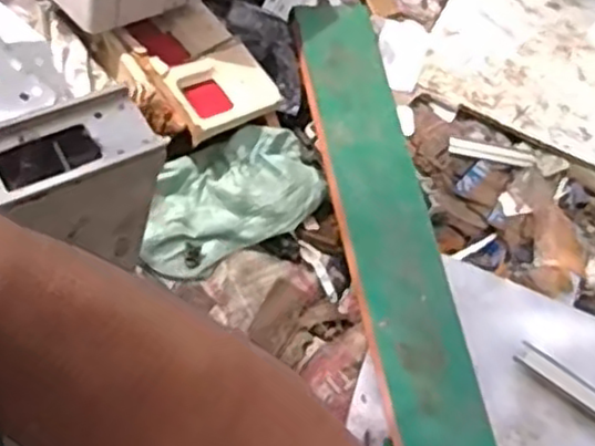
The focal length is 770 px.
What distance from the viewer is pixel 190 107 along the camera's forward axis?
5.146 ft

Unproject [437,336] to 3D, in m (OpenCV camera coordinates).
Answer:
(0.282, 0.232, 1.616)

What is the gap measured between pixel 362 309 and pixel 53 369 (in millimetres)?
1471

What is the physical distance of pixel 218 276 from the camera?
1649mm

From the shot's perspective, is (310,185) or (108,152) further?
(310,185)

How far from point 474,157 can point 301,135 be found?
1.389ft

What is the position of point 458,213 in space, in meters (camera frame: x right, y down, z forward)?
(0.363, -0.024, 1.804)

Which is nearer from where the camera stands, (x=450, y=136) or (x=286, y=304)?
(x=286, y=304)

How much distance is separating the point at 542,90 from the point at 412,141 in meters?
0.359

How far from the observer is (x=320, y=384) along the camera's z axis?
1614 millimetres

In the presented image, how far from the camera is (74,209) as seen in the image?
38.0cm

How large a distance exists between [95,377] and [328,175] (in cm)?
154.5

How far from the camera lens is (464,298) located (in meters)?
1.664

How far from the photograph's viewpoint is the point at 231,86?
164.2 centimetres

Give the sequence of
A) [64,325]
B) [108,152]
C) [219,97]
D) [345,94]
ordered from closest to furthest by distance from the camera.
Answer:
[64,325] → [108,152] → [219,97] → [345,94]

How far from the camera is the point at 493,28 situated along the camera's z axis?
199.2 centimetres

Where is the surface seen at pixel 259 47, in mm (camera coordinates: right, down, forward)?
(-86, -400, 1746)

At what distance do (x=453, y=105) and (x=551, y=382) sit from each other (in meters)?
0.674

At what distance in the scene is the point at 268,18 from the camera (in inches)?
71.53

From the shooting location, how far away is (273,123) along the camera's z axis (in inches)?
67.19

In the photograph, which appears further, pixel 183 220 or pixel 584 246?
pixel 584 246

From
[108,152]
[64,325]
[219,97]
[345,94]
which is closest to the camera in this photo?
[64,325]

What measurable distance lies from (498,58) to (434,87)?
0.628 feet
